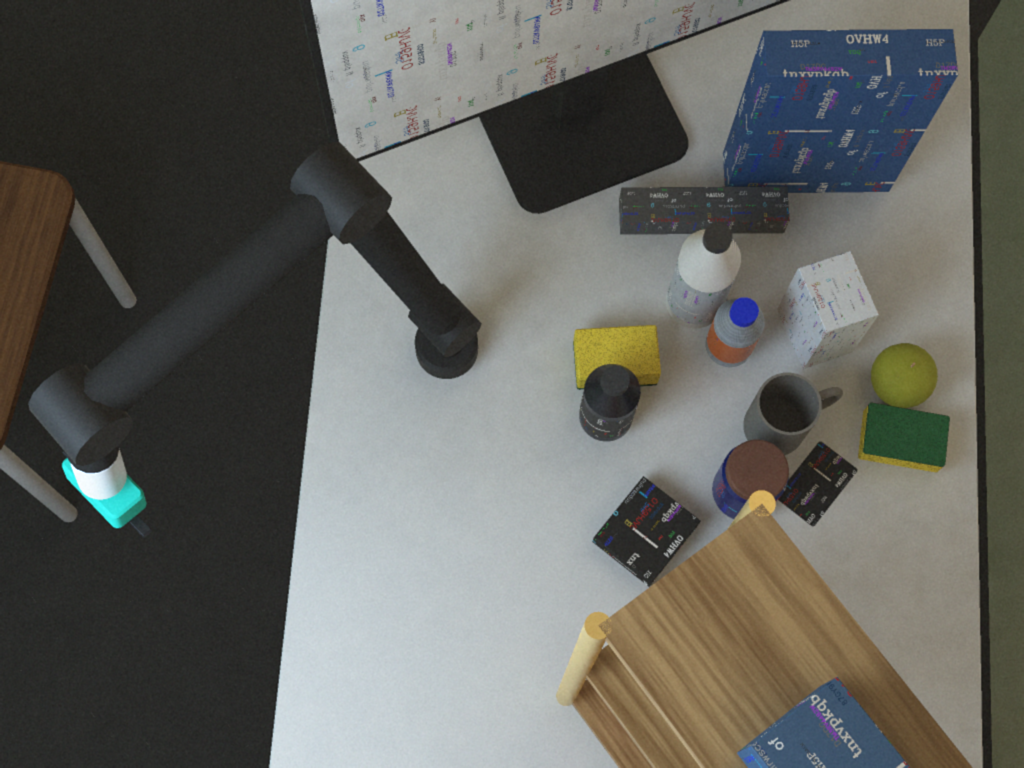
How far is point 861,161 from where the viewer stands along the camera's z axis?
1.802 metres

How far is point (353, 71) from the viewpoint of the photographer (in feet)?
5.075

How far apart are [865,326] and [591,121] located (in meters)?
0.419

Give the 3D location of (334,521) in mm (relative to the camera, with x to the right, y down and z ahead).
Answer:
(-197, 153, 1758)

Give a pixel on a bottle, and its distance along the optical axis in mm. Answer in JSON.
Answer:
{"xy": [734, 332], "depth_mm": 1732}

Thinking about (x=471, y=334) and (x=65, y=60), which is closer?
(x=471, y=334)

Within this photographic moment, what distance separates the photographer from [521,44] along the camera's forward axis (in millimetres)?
1636

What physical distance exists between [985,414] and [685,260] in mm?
1171

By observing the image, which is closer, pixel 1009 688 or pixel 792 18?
pixel 792 18

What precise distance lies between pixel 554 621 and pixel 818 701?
0.617m

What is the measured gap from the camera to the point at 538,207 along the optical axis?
1.862 m

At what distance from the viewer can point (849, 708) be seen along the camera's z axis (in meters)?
1.137

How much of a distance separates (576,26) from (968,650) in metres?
0.794

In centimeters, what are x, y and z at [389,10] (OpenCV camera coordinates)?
(-11.4, -34.6, 147.0)

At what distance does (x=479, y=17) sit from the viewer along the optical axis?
1.550m

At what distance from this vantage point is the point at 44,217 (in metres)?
2.262

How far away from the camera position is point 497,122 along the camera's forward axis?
189.4cm
